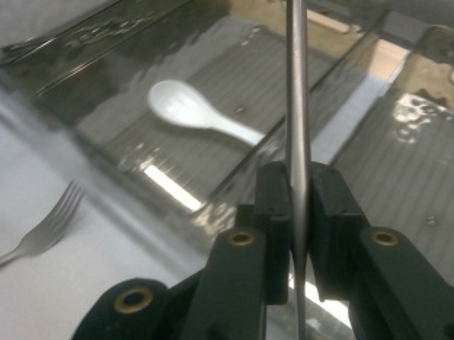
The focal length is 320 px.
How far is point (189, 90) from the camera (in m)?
0.30
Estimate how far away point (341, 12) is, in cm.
31.8
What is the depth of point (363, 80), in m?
0.33
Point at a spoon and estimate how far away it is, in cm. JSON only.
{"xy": [192, 112], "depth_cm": 28.6}
